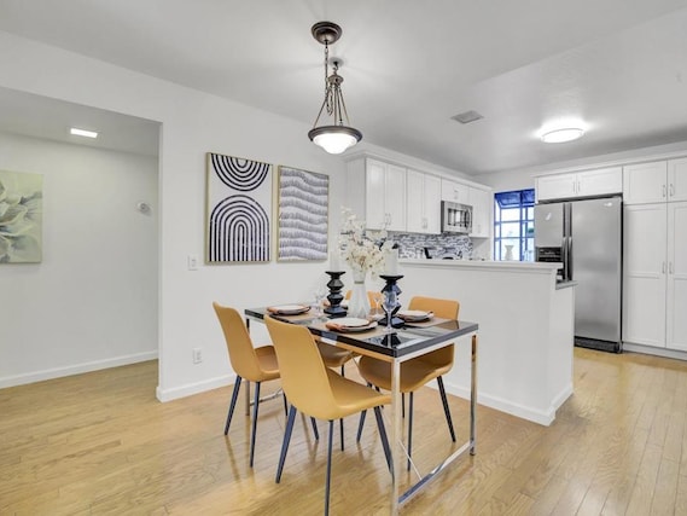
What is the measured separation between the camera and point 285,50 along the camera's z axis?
2.46 meters

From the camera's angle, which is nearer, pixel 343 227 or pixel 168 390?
pixel 343 227

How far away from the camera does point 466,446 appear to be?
84.6 inches

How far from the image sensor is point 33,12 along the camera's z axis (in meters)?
2.13

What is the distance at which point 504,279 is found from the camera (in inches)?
109

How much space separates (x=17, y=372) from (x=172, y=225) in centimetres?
195

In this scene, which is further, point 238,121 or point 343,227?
point 238,121

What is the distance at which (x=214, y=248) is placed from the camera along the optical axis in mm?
3203

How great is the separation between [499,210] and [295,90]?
15.0 feet

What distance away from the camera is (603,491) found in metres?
1.84

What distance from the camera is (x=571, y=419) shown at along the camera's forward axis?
2602 millimetres

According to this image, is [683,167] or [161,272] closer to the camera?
[161,272]

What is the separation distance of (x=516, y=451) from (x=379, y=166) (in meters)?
3.08

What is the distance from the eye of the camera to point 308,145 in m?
3.89

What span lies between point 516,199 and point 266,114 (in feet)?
14.7

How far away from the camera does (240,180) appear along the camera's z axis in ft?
11.0

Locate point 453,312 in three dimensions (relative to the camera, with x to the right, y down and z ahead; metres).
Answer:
(0.72, 0.36, 2.43)

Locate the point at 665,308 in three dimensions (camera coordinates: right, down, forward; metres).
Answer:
(3.69, 0.58, 4.20)

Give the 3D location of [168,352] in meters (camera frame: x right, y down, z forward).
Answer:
(-1.41, 0.76, 2.99)

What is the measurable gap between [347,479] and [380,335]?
2.64 ft

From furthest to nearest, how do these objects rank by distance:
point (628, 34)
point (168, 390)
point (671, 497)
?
point (168, 390) > point (628, 34) > point (671, 497)

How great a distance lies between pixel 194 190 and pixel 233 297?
100 centimetres

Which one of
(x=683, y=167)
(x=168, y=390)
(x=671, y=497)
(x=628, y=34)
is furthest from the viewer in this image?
(x=683, y=167)
